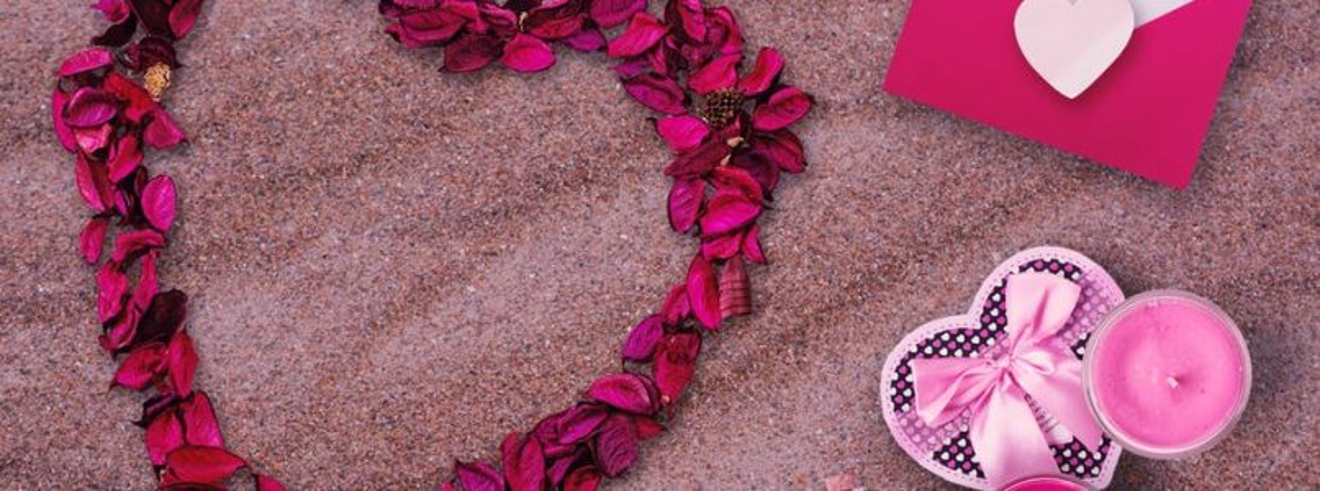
Q: How wide should I open the fingers to get around the pink candle at (1166, 373), in m? Reply in plain English.
A: Just about 0.07 m.
Q: Find the depth of the pink candle at (1166, 373). I need it in m. Reply in plain English.
A: Close to 0.66 m.
